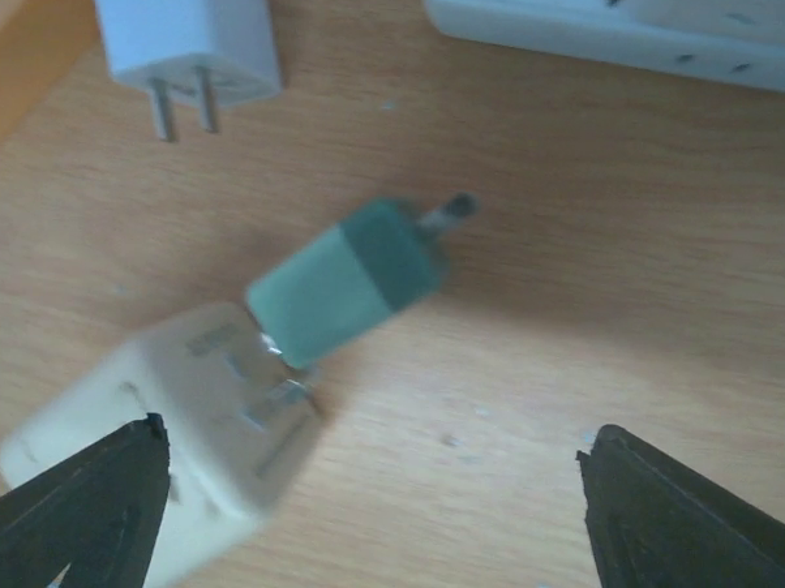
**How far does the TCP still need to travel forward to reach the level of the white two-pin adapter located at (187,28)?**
55 millimetres

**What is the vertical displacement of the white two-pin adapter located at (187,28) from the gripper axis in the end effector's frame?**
Up 71 millimetres

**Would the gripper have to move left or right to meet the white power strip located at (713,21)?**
Right

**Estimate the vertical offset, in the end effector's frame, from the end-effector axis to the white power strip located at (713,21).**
Up 73 millimetres

